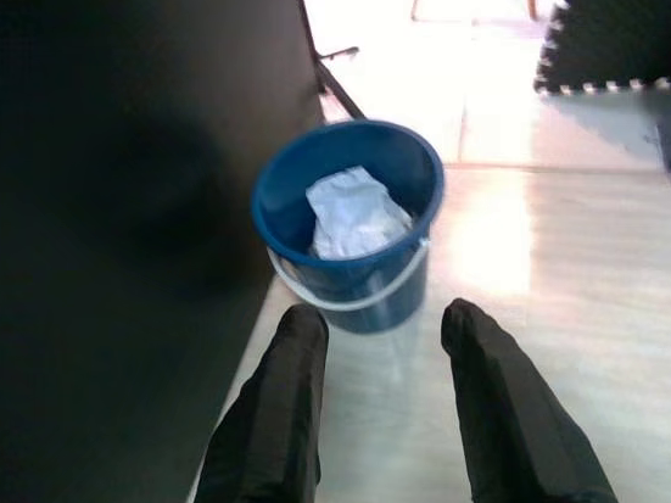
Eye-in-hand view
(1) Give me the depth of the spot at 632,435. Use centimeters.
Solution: 70.8 cm, roughly.
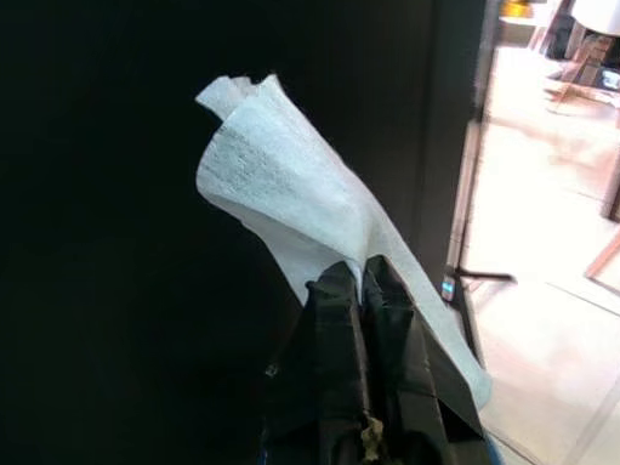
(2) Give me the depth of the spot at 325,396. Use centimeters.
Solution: 6.7 cm, roughly.
